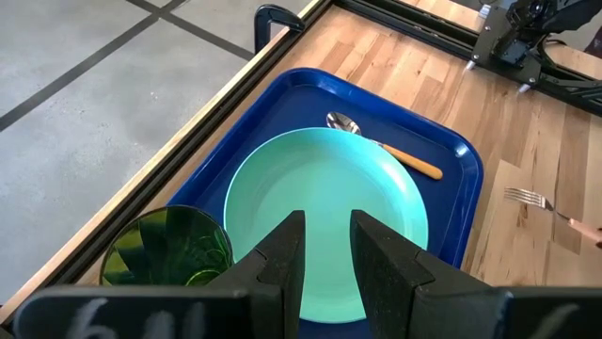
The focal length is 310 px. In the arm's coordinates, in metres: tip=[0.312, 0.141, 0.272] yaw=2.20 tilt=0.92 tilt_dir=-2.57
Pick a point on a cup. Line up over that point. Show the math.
Cup: pixel (167, 252)
Spot straight below the gripper: (295, 320)
Error right in the image ≈ -0.121 m
Error up in the image ≈ 0.042 m
Image right, in the arm's axes = (cos(yaw), sin(yaw)) = (cos(2.20), sin(2.20)) = (-0.589, 0.808)
Image up, in the arm's axes = (-sin(yaw), cos(yaw)) = (-0.808, -0.589)
Move = error right × image right + error up × image up = -0.121 × (-0.589, 0.808) + 0.042 × (-0.808, -0.589) = (0.037, -0.123) m
New position = tip + move = (0.312, 0.141) + (0.037, -0.123) = (0.349, 0.018) m
Distance to move = √(0.037² + (-0.123)²) = 0.128 m
Already lined up (within 0.02 m)? 0.128 ≥ 0.02, so no
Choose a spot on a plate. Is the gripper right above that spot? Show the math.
Plate: pixel (324, 212)
Spot straight below the gripper: (295, 320)
Error right in the image ≈ 0.037 m
Error up in the image ≈ 0.131 m
Image right, in the arm's axes = (cos(yaw), sin(yaw)) = (cos(2.20), sin(2.20)) = (-0.589, 0.808)
Image up, in the arm's axes = (-sin(yaw), cos(yaw)) = (-0.808, -0.589)
Move = error right × image right + error up × image up = 0.037 × (-0.589, 0.808) + 0.131 × (-0.808, -0.589) = (-0.128, -0.047) m
New position = tip + move = (0.312, 0.141) + (-0.128, -0.047) = (0.184, 0.094) m
Distance to move = √((-0.128)² + (-0.047)²) = 0.136 m
Lined up (within 0.02 m)? 0.136 ≥ 0.02, so no
